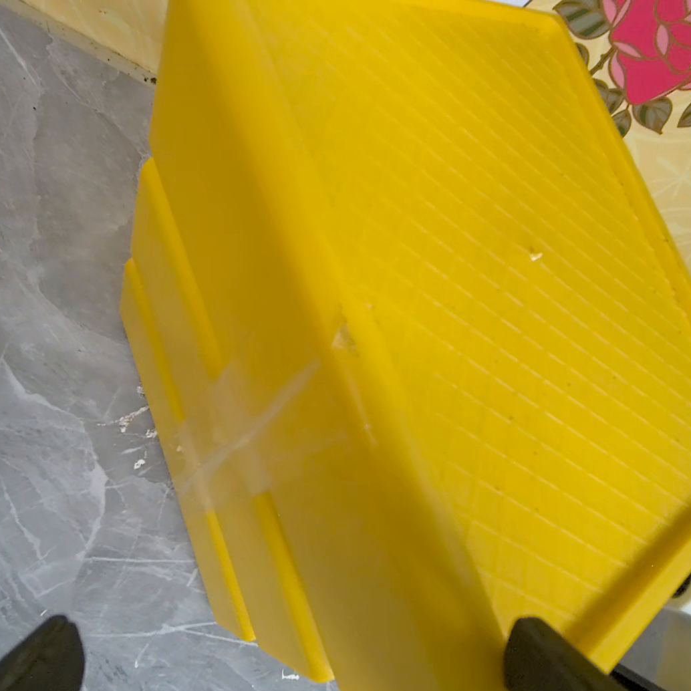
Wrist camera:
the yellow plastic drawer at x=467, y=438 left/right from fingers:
Right by 4.7 cm.
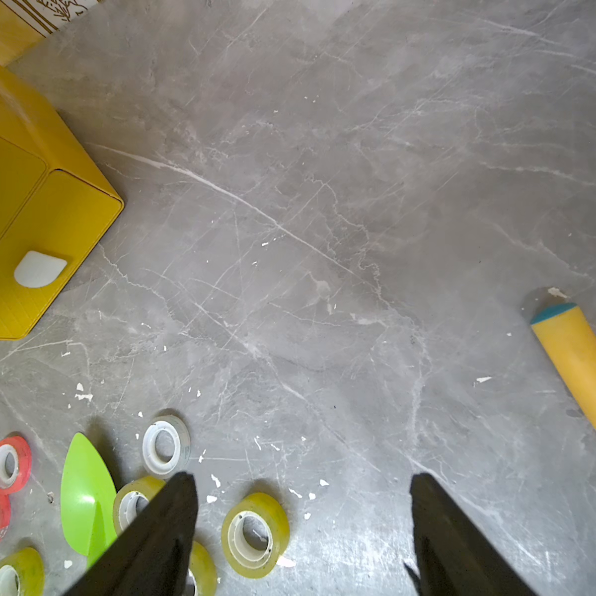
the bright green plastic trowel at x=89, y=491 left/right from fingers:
Left by 19.3 cm.
